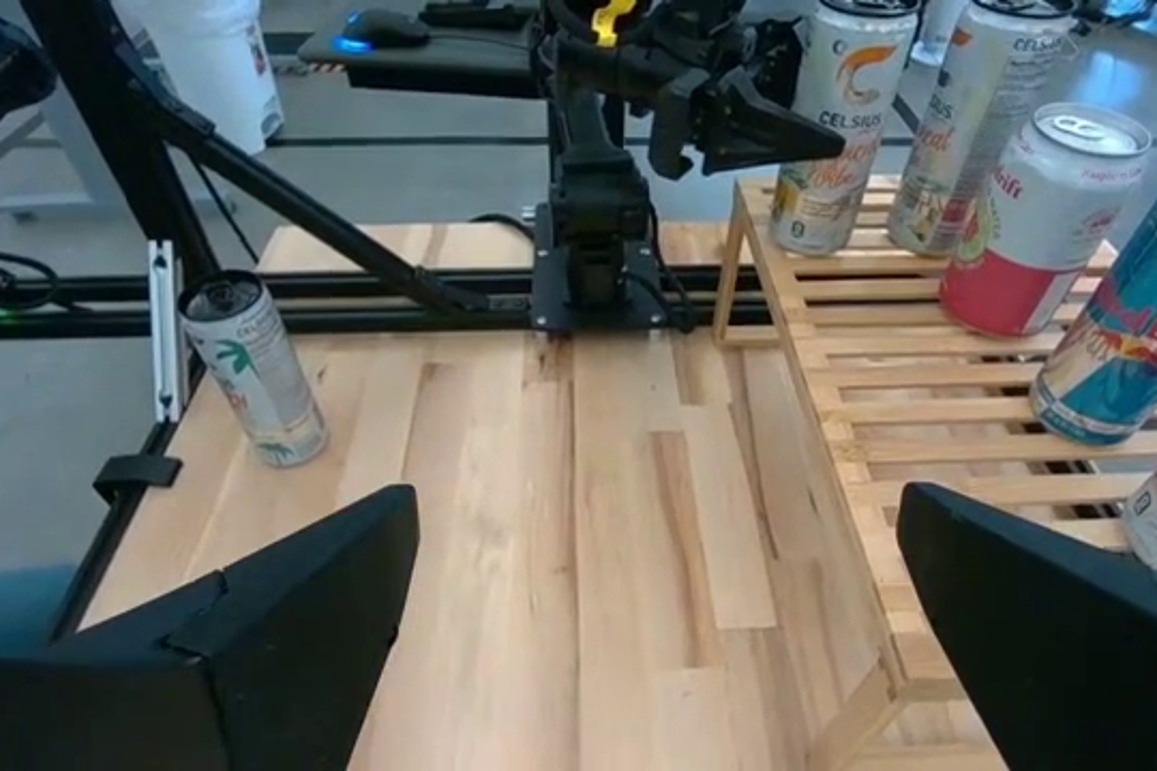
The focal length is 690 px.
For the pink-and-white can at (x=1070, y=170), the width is 6.3 centimeters.
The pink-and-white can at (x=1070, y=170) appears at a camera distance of 33.9 centimeters.
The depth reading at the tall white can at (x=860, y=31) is 37.0 centimeters.
